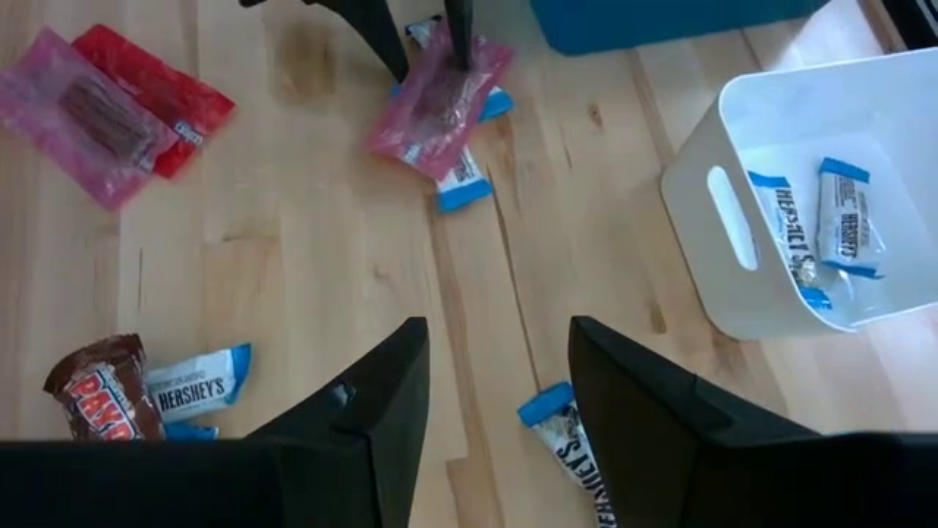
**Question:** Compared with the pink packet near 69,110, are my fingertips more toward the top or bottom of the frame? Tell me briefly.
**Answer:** The fingertips are closer to the bottom edge than the pink packet near 69,110.

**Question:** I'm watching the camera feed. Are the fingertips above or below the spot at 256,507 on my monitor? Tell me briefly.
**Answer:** The fingertips appear above the spot at 256,507 in the picture.

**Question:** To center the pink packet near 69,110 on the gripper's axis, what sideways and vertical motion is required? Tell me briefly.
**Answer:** It's 250 mm left and 41 mm up.

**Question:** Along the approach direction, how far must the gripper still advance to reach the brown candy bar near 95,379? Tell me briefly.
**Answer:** Roughly 89 mm.

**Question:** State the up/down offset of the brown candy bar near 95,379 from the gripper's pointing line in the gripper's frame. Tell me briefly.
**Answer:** Jog 71 mm down.

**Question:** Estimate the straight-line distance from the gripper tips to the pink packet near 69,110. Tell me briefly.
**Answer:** 324 mm.

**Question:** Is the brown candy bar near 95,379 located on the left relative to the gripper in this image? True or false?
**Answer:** true

